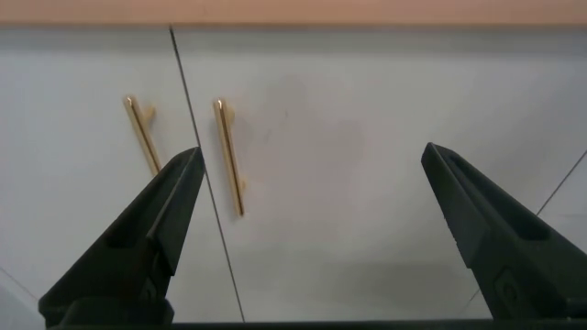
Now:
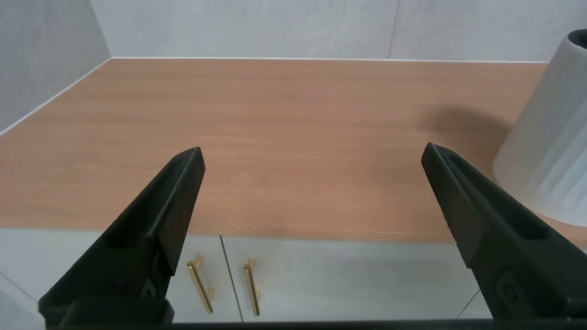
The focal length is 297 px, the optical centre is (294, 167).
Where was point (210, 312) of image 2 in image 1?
hidden
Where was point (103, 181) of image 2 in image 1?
out of view
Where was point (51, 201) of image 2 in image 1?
out of view
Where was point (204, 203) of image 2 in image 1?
out of view
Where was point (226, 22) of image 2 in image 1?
out of view
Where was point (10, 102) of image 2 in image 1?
out of view
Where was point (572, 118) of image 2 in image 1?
out of view
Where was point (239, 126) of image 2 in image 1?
out of view
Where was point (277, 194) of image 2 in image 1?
out of view
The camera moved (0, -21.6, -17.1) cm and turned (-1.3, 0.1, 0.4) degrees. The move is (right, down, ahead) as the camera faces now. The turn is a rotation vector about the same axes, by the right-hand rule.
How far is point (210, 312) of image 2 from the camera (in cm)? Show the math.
Same point in image 1: hidden, so can't triangulate
Estimated depth ≈ 51.8 cm
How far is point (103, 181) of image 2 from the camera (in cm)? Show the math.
Same point in image 1: out of view, so can't triangulate
Estimated depth ≈ 43.8 cm
